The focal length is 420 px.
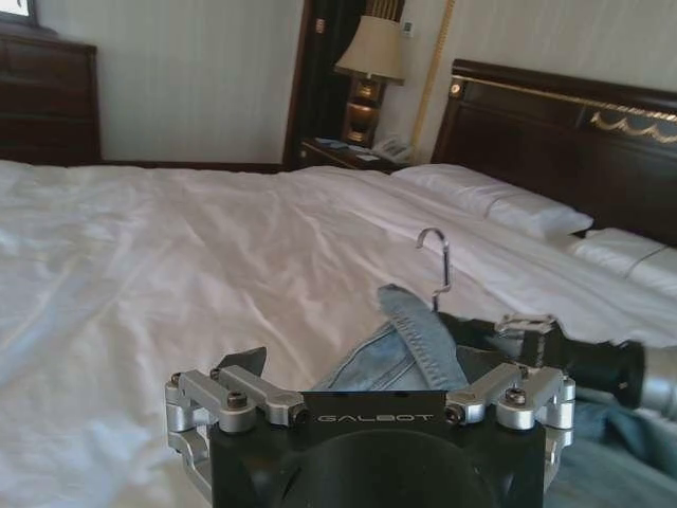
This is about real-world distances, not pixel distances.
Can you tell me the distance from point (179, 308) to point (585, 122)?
6.076 ft

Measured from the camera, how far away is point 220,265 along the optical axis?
2.888ft

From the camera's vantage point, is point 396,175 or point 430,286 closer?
point 430,286

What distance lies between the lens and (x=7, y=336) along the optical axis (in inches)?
23.20

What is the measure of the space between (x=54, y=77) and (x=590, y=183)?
9.234 feet

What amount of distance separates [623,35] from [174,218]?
187.6 cm

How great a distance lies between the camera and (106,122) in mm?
2977

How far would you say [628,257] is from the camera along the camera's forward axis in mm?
1360

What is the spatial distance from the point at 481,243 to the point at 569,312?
12.63 inches

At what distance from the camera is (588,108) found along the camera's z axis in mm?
1782

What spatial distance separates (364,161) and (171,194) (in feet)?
4.366

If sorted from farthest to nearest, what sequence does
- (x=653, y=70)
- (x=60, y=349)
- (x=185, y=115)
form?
(x=185, y=115), (x=653, y=70), (x=60, y=349)

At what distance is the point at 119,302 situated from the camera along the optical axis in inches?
28.25

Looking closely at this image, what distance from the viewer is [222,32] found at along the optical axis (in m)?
3.164

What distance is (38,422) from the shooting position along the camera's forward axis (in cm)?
47.1

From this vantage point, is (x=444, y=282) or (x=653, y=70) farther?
(x=653, y=70)

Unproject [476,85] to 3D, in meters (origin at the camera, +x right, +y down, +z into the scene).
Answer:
(0.720, -0.918, 2.187)

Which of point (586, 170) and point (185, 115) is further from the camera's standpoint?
point (185, 115)

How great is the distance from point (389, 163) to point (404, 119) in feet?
1.549

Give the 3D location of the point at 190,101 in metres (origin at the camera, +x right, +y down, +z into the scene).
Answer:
(-1.170, -1.241, 3.255)

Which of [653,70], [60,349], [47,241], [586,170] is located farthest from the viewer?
[586,170]

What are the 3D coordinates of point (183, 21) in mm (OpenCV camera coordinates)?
(-1129, -1713, 2983)

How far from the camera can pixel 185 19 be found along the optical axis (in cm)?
298.0
